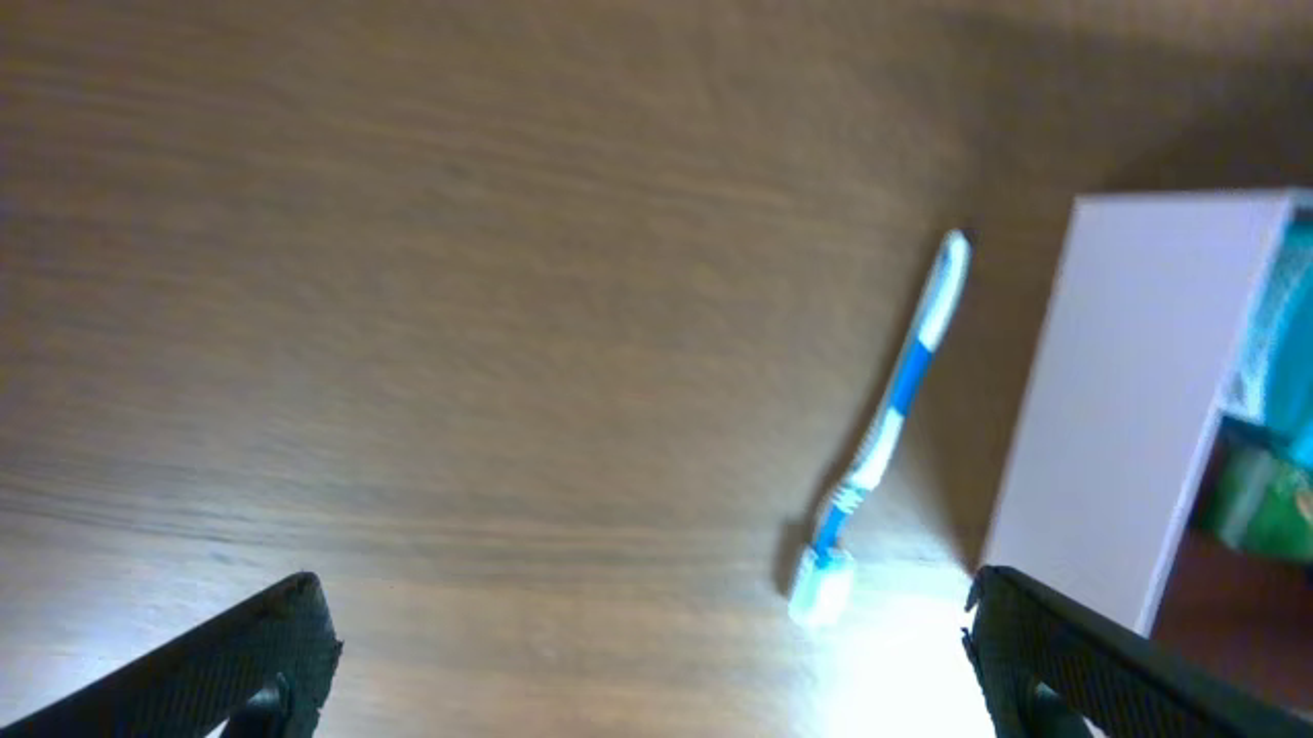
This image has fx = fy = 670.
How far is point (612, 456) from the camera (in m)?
0.30
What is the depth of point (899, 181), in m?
0.28
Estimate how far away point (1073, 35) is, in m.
0.28
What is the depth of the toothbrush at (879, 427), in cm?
31.3
